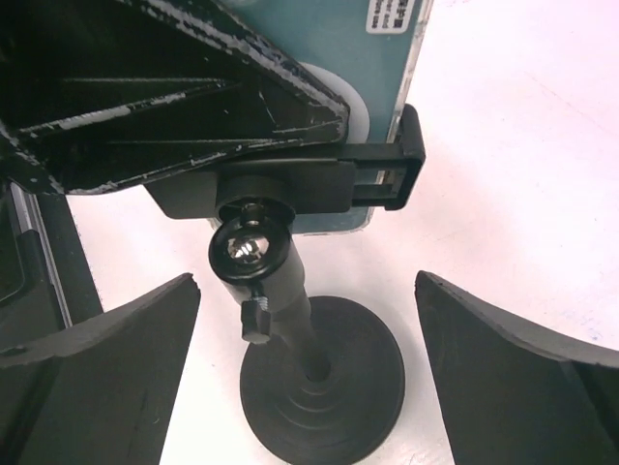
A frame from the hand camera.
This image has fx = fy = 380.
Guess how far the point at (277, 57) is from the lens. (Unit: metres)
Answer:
The range from the camera to the point at (277, 57) is 0.087 m.
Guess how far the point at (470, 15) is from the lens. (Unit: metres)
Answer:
The range from the camera to the point at (470, 15) is 0.411 m.
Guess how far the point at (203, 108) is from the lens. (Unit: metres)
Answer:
The range from the camera to the point at (203, 108) is 0.095 m.
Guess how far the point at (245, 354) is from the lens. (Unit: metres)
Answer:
The range from the camera to the point at (245, 354) is 0.272 m.
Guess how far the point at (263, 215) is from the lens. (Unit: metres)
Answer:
The range from the camera to the point at (263, 215) is 0.118 m.
